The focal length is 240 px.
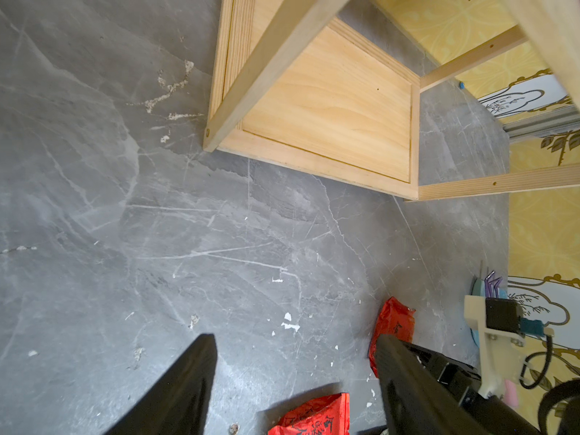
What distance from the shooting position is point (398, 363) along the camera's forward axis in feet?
0.26

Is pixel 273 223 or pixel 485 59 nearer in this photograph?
pixel 273 223

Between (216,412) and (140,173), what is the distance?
0.21 metres

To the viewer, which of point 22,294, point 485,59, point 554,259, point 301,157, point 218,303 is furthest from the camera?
point 554,259

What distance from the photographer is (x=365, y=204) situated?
33.2 cm

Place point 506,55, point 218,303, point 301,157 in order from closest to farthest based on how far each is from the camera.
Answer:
1. point 218,303
2. point 301,157
3. point 506,55

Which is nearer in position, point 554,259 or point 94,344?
point 94,344

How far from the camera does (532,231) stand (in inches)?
23.40

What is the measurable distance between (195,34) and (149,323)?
0.791 ft

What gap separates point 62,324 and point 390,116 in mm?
396

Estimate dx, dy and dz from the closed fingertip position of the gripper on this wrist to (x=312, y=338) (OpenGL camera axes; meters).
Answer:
(0.024, -0.080, -0.182)

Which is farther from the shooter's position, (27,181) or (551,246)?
(551,246)

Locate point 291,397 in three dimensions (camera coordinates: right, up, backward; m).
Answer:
(0.002, -0.179, -0.263)

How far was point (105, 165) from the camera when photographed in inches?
7.31

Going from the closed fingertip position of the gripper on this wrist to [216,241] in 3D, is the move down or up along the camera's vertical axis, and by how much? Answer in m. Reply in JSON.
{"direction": "up", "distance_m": 0.028}

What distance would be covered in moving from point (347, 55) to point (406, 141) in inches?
5.55

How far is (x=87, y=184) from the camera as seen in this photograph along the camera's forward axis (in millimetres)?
180

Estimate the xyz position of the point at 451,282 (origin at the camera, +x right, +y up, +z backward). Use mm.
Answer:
(293, -111, -440)

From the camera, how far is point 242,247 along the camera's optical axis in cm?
24.0

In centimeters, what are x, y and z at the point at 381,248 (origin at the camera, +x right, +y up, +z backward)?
(13.0, -4.1, -34.5)

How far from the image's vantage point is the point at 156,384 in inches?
2.74

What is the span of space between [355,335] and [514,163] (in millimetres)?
668

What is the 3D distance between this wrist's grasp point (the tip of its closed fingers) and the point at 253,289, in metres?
0.15

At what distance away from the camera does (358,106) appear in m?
0.30

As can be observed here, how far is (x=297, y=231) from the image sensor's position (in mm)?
273

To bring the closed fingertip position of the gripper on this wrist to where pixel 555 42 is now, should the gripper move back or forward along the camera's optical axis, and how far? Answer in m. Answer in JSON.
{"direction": "back", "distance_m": 0.019}

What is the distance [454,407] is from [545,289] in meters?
0.76
